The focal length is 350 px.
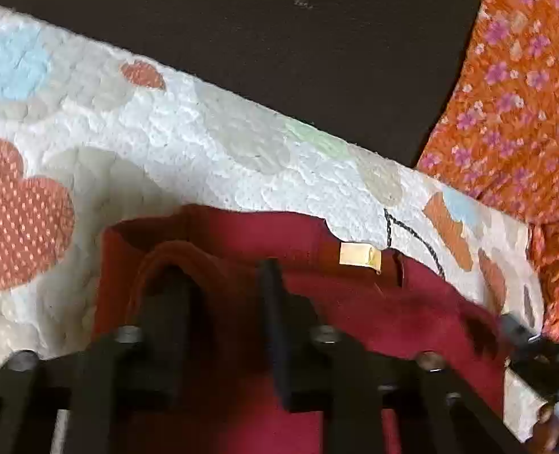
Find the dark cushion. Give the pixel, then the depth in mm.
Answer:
(204, 2), 246 mm

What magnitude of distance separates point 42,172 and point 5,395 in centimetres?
15.7

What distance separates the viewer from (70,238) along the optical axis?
0.168 m

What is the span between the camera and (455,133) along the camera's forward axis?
1.316ft

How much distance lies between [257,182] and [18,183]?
168 millimetres

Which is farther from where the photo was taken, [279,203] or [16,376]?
[279,203]

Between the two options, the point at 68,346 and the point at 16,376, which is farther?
the point at 68,346

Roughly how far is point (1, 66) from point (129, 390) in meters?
0.240

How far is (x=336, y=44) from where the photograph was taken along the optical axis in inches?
11.45

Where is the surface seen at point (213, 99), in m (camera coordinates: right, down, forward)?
(-0.056, -0.110, 0.285)

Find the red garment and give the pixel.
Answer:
(341, 286)

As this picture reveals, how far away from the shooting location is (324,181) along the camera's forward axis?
31.1 centimetres

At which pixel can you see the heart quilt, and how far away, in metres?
(11, 132), 0.161 metres

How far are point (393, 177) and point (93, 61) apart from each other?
1.100 feet

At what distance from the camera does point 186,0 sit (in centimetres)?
24.1

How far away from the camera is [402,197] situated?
38.2cm

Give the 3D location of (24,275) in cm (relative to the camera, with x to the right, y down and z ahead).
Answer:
(-13.0, 2.9, 14.6)

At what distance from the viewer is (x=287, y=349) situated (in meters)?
0.083

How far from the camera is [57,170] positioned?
0.570 feet

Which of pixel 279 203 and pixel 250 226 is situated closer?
pixel 250 226
